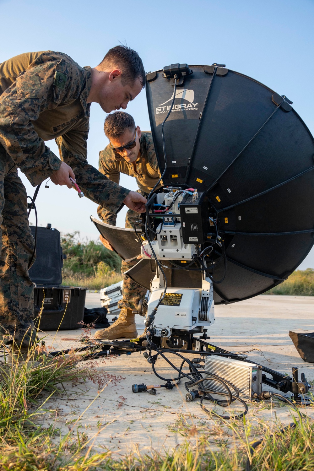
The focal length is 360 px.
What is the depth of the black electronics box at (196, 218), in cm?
274.4
